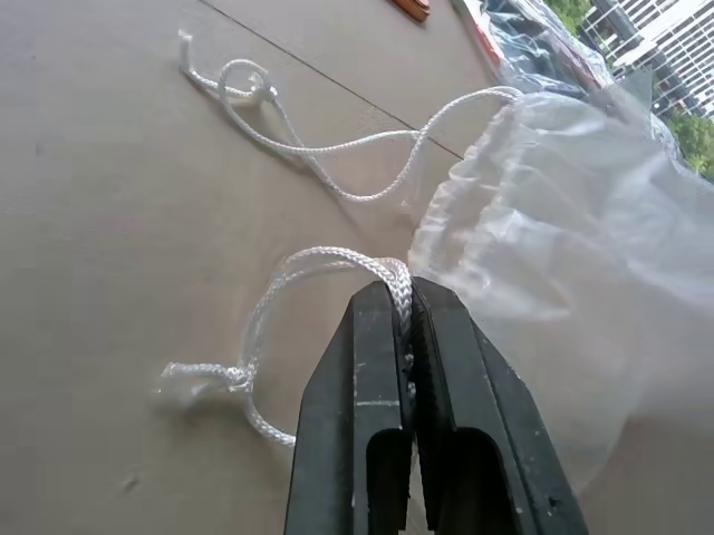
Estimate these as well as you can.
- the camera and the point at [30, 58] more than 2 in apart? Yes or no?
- Yes.
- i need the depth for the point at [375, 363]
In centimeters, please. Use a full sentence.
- The point at [375, 363] is at a depth of 6.7 cm.
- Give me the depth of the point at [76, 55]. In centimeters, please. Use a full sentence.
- Relative to the camera, the point at [76, 55] sits at a depth of 12.8 cm.
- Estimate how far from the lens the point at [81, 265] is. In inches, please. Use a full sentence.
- The point at [81, 265] lies at roughly 4.0 in from the camera.
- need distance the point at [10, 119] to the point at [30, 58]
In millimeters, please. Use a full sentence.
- Taking depth into account, the point at [10, 119] and the point at [30, 58] are 24 mm apart.
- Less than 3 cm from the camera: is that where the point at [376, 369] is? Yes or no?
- No.
